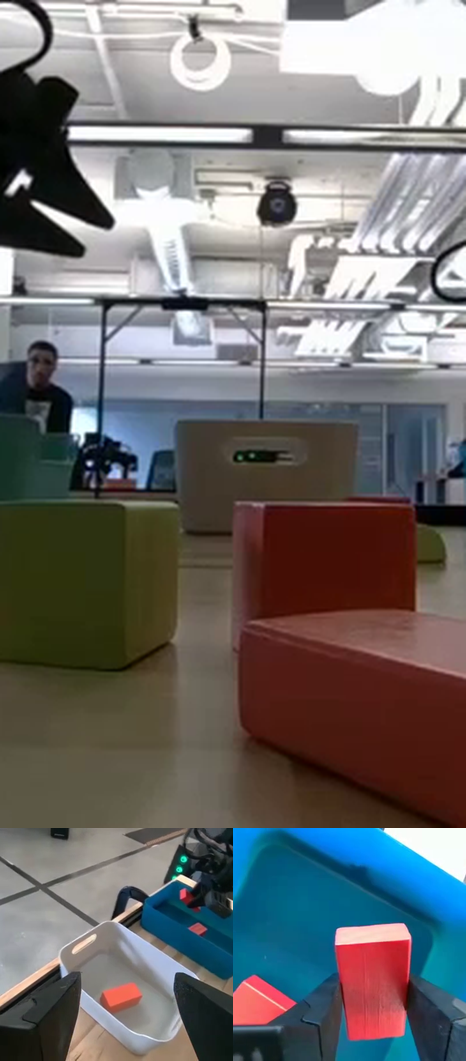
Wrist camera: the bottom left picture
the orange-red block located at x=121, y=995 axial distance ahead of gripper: 190 millimetres
